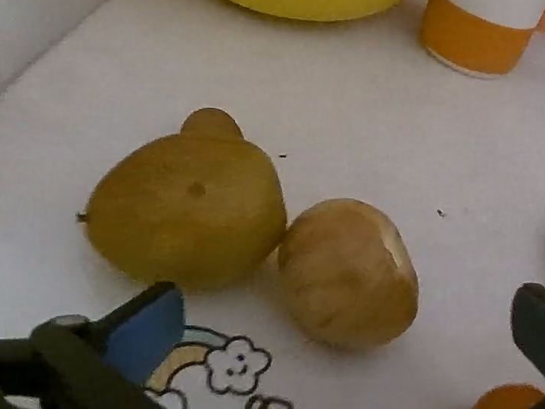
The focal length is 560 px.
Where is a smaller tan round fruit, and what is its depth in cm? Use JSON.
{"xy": [348, 283], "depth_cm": 16.9}
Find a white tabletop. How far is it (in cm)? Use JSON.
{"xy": [417, 144], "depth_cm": 30.4}
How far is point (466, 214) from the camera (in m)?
0.270
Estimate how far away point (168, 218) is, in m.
0.162
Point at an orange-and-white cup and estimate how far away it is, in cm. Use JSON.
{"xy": [485, 7], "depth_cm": 35.2}
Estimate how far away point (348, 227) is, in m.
0.176
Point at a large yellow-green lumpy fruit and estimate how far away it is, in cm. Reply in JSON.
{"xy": [187, 209], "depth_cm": 16.4}
